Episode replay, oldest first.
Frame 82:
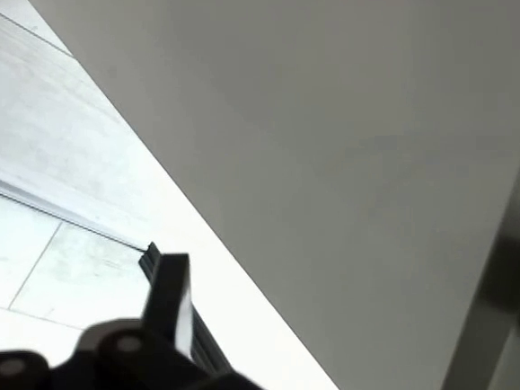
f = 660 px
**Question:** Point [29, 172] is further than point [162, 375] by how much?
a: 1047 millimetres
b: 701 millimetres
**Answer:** a

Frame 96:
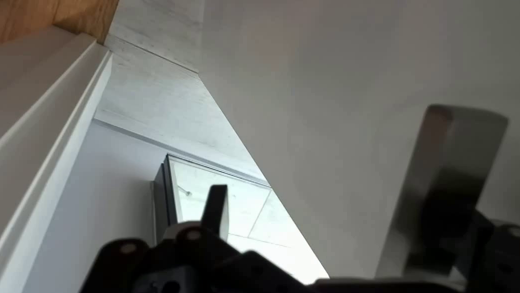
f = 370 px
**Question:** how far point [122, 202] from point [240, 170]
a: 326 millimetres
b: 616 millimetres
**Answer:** b

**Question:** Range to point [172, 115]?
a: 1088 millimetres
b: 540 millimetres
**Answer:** a

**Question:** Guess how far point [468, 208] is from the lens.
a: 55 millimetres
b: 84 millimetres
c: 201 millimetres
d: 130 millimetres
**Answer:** d

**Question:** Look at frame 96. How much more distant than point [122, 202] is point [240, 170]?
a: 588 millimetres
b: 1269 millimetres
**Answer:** a

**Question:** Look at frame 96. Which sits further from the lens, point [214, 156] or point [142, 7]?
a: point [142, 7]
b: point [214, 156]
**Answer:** b

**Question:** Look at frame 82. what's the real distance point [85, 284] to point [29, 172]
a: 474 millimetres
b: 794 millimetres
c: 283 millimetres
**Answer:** c

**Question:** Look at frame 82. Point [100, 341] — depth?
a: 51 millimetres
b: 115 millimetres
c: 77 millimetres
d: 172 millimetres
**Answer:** b

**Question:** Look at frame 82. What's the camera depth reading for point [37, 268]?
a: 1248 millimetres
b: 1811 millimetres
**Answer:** a

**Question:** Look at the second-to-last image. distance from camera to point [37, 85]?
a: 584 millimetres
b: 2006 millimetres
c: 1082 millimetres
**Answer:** c

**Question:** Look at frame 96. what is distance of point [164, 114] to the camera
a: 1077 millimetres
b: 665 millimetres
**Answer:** a

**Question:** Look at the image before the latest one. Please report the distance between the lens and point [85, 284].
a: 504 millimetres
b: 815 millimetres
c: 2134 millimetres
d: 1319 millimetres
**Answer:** d

